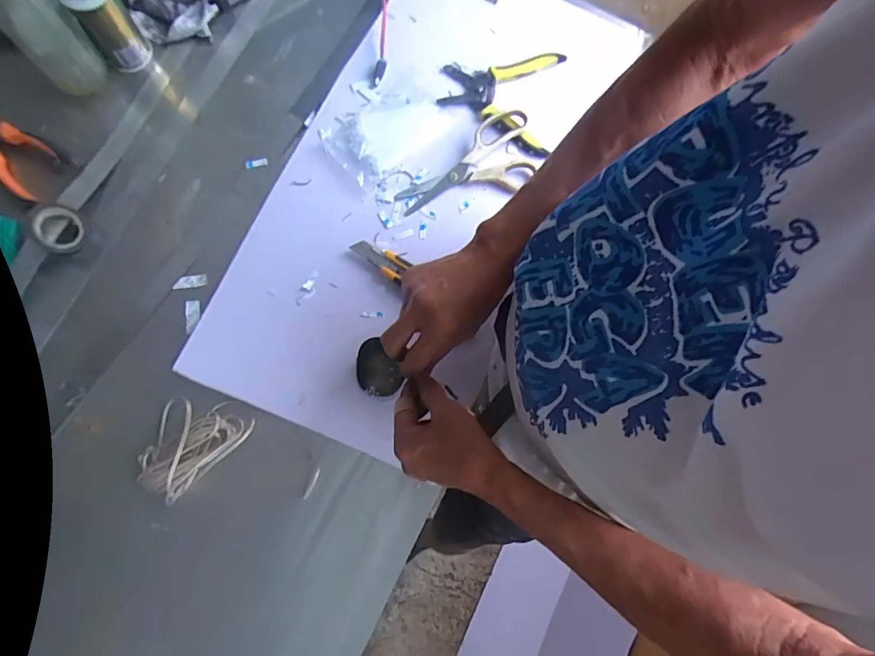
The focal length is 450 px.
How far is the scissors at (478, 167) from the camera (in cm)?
55.4
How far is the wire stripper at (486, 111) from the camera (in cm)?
57.9
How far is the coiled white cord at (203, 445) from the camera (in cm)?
48.9
